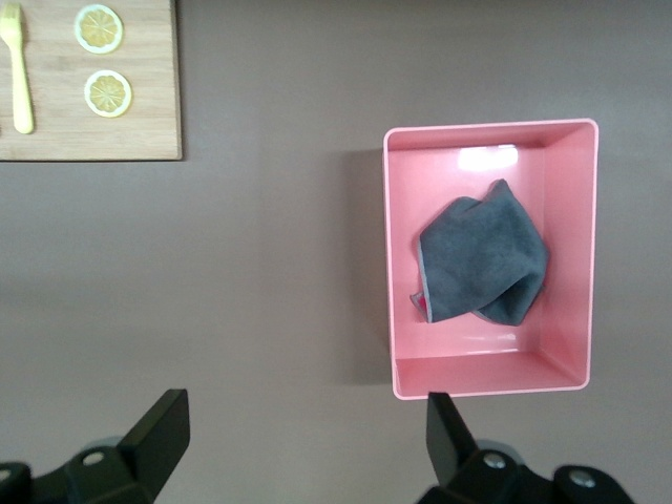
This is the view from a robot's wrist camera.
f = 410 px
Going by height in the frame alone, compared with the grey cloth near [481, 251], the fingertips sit lower.
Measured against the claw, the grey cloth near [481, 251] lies right.
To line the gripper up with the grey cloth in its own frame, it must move 1.8 cm up.
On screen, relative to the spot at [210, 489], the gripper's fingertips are higher.
